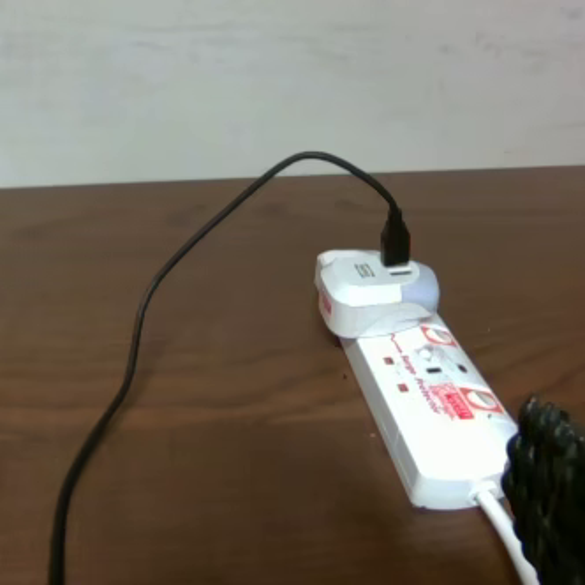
jaw tip to the oblong socket distance = 9.3 in
